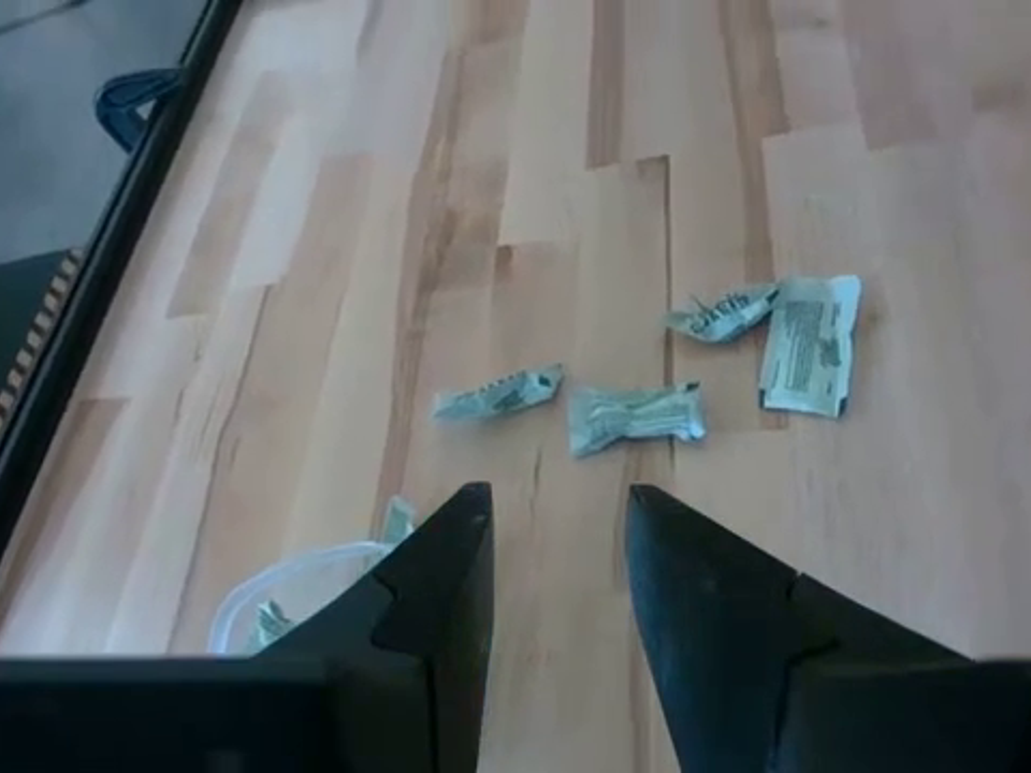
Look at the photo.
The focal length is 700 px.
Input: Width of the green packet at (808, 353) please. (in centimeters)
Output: roughly 3.0 cm
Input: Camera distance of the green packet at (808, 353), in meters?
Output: roughly 0.270 m
